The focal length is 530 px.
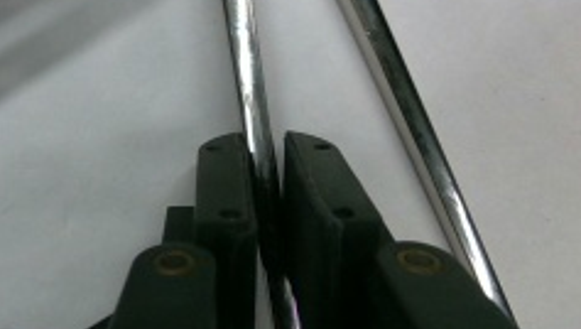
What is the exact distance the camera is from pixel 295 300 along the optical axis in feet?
0.290

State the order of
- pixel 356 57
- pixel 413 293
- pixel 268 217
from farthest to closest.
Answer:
pixel 356 57
pixel 268 217
pixel 413 293

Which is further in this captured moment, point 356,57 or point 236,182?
point 356,57

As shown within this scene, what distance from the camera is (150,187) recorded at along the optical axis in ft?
0.349

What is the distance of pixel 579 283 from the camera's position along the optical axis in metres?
0.132

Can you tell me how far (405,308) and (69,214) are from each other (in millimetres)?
69

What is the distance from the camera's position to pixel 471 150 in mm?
124

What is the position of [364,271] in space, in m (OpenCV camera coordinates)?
(0.010, 0.014, 0.075)

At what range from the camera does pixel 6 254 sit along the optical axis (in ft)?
0.326

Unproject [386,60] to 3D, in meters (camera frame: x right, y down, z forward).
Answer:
(0.020, -0.023, 0.118)

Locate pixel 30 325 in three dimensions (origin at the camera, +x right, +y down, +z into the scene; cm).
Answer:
(-5.2, 3.2, 10.1)

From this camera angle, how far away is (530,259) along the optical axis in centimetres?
12.8

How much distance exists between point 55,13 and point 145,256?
61 millimetres

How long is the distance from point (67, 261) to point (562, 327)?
0.111m

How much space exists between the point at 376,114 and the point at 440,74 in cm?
1.7

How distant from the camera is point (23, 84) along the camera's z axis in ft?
0.325

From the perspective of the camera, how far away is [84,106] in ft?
0.336

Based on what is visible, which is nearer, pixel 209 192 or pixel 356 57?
pixel 209 192

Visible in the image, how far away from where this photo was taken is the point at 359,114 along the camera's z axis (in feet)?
0.384

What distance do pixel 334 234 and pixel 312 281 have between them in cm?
1.1

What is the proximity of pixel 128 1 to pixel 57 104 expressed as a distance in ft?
0.083

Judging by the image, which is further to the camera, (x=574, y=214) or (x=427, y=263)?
(x=574, y=214)

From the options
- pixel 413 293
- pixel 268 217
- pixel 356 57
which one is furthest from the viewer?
pixel 356 57
